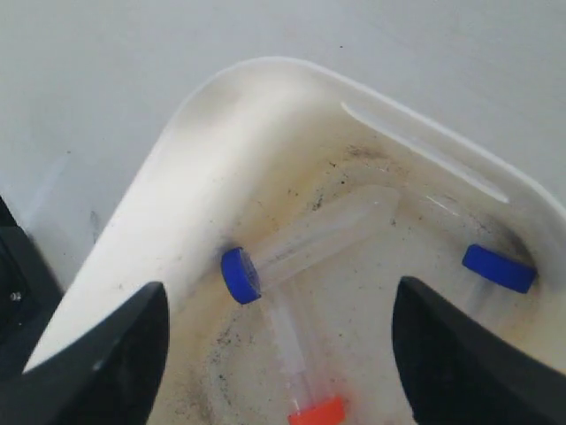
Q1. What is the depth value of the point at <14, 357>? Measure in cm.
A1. 42.7 cm

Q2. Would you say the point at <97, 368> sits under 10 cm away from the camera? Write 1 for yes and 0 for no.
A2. 1

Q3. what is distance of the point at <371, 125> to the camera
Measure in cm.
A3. 20.7 cm

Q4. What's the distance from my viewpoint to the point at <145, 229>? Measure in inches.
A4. 8.7 in

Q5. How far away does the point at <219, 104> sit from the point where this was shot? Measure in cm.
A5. 20.5 cm

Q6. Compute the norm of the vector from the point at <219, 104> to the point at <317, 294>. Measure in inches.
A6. 6.3 in

